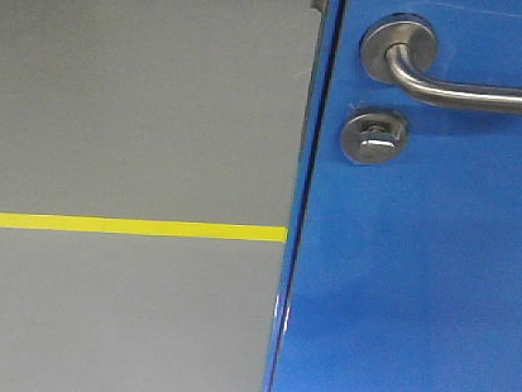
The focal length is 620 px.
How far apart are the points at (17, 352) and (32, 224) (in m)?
0.418
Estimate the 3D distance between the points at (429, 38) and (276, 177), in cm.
142.2
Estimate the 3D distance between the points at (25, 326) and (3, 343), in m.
0.067
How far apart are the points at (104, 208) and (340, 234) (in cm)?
126.4
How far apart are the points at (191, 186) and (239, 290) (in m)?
0.405
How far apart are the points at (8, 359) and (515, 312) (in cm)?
115.4
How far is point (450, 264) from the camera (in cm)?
64.1
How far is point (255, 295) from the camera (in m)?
1.588
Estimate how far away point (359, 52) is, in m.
0.469
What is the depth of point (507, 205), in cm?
56.7
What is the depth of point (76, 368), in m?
1.472
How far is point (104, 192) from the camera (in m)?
1.842
